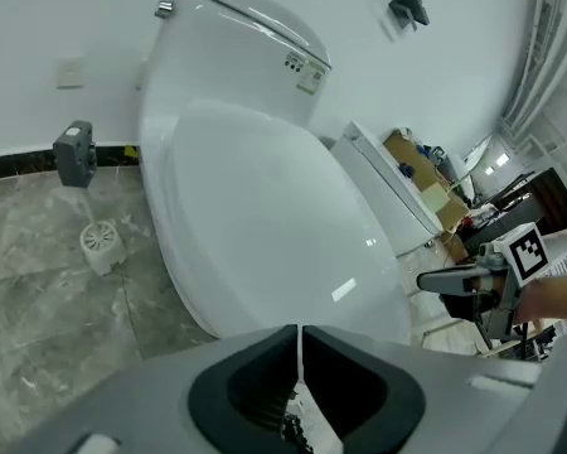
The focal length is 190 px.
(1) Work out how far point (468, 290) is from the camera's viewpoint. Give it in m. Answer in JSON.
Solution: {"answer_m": 0.183}
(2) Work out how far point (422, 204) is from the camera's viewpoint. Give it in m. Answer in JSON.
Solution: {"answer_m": 0.719}
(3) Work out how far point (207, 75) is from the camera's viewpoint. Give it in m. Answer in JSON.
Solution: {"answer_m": 0.281}
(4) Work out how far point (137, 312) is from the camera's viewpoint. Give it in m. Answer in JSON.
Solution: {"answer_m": 0.406}
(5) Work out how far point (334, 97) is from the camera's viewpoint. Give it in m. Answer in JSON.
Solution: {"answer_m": 0.828}
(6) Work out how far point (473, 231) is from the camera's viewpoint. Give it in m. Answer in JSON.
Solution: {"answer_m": 2.718}
